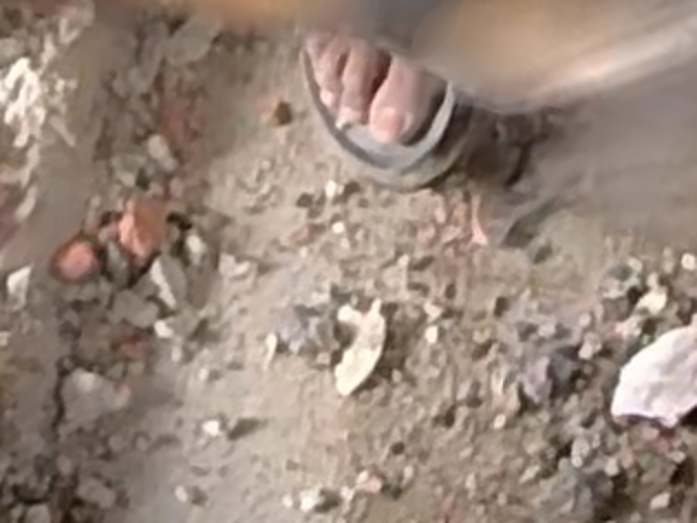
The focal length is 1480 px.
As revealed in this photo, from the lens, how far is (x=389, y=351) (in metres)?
0.756

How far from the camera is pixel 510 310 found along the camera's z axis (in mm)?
759

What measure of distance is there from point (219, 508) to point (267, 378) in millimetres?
70

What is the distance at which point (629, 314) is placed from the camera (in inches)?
29.70

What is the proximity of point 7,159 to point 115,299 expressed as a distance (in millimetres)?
88

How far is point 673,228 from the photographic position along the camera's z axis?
0.771 metres

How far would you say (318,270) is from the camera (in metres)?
0.769

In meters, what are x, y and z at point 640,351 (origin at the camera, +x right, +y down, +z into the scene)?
(0.146, 0.046, 0.742)

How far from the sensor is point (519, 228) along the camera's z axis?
0.773 meters

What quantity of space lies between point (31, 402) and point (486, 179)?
258mm

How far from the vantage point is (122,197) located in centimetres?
76.8

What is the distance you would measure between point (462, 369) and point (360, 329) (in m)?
0.055

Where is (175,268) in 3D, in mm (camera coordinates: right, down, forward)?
(-89, 4, 765)

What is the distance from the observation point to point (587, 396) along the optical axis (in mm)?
741

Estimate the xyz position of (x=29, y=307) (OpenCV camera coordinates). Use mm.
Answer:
(-159, 23, 739)

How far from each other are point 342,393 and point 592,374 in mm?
126

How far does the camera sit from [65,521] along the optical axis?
73.1cm
